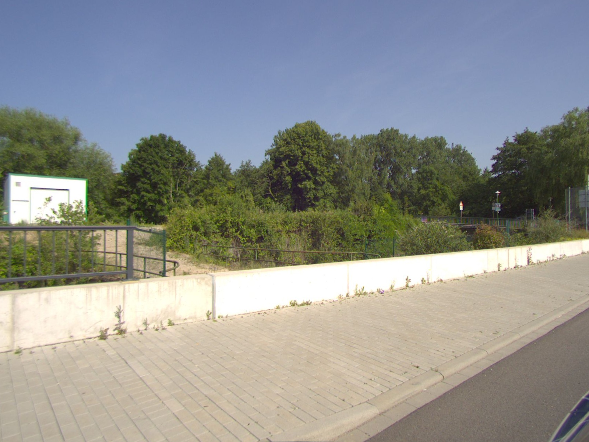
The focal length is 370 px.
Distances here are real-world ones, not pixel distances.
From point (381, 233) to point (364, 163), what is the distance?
33672 millimetres

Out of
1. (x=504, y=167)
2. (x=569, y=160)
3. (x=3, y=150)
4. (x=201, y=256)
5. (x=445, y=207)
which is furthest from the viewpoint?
(x=445, y=207)

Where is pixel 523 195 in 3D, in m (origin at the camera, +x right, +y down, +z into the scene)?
(33.59, -3.59, 53.05)

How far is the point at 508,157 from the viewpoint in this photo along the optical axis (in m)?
55.6

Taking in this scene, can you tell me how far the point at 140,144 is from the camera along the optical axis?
5091 centimetres

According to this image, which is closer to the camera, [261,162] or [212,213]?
[212,213]

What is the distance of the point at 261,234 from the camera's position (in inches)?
840

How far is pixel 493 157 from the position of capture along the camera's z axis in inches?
2478

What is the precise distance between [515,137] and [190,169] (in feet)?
167

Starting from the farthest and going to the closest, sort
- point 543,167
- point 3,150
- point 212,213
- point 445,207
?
1. point 445,207
2. point 543,167
3. point 3,150
4. point 212,213

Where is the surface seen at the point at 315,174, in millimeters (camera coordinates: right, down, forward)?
(3537, -7661, 61575)

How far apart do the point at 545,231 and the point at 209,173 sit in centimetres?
4783

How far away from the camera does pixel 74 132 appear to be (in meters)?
48.6

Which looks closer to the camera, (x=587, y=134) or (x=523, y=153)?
(x=587, y=134)

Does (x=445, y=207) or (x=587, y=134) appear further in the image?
(x=445, y=207)

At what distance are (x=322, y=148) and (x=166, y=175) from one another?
2500 centimetres

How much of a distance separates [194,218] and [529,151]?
50951 mm

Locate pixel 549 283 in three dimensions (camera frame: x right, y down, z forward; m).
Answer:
(5.75, 1.36, 8.19)

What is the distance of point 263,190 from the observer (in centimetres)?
6401

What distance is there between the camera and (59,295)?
12.9m

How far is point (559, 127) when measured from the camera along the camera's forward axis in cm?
4601

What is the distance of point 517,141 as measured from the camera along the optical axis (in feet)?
181

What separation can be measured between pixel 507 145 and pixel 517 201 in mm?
11440
